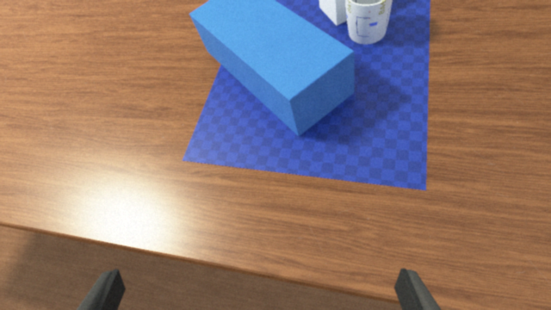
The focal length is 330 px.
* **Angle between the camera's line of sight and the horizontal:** 58°
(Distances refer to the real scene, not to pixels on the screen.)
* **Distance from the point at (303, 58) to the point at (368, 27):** 0.12 metres
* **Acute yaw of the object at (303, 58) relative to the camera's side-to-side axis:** 52°
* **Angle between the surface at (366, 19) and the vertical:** 3°
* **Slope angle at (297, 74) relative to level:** 0°
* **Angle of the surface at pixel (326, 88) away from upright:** 0°
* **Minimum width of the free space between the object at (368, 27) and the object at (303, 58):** 0.06 metres
